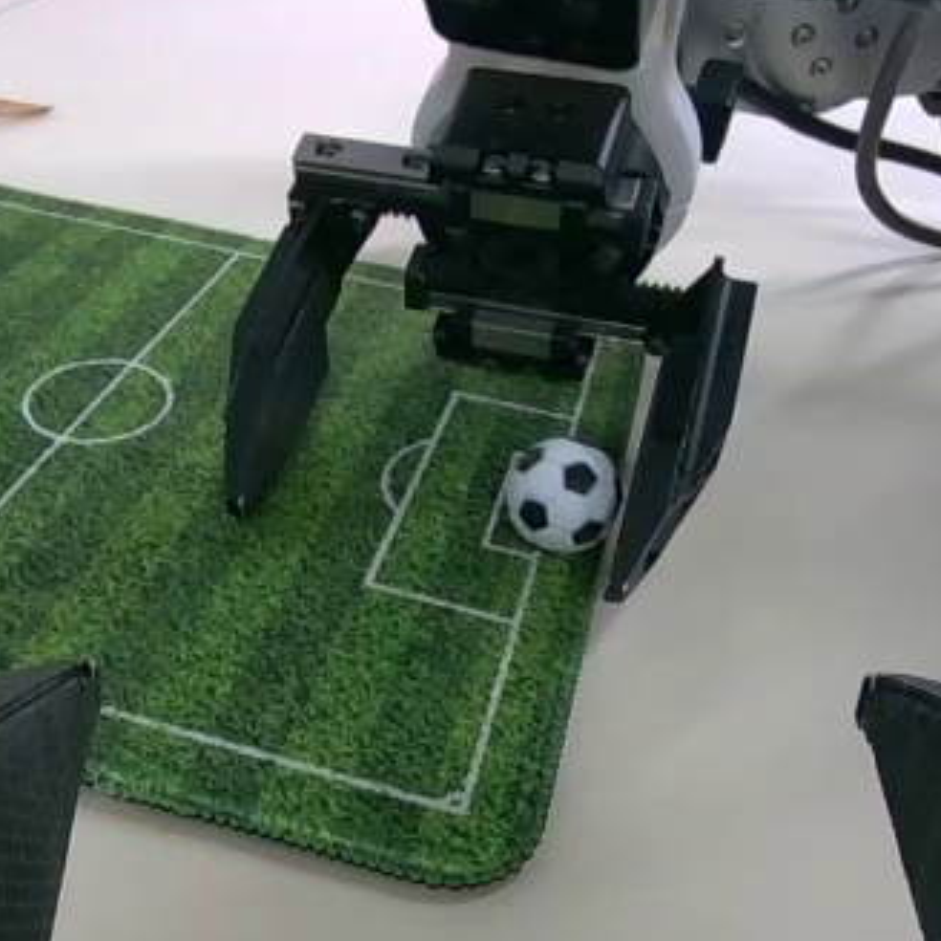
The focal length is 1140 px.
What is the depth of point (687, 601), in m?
0.219
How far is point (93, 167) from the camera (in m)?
0.349
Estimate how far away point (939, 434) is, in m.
0.279
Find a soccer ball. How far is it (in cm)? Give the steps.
Location: (560, 486)
Edge pixels: (562, 440), (562, 552)
Apparent span = 552 - 440 = 112 px
Physical span ≈ 2.2 cm
Depth = focal length × physical span / apparent span = 1140 × 2.2 / 112 = 22.4 cm
